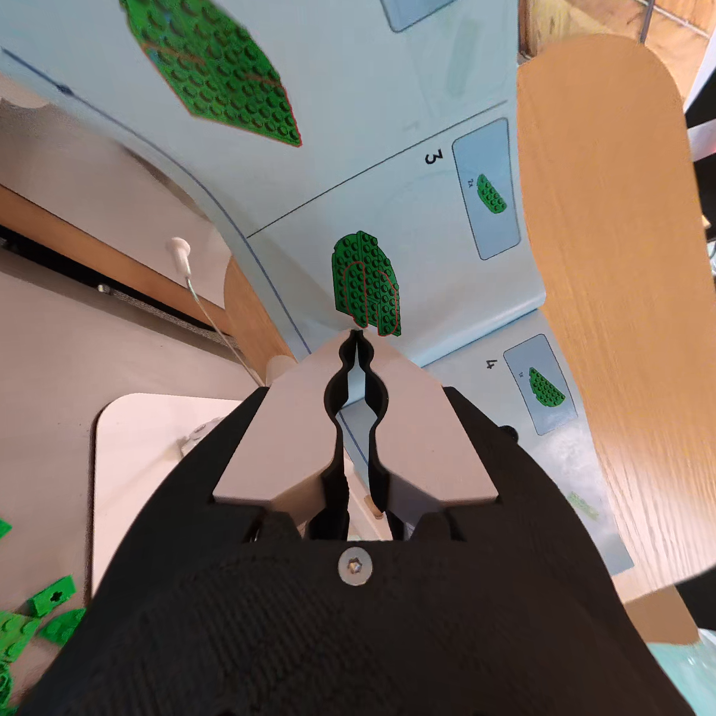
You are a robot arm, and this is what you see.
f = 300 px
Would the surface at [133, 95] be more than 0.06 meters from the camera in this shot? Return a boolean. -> True
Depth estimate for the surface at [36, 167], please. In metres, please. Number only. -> 0.196
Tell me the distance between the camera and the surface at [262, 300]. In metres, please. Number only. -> 0.143
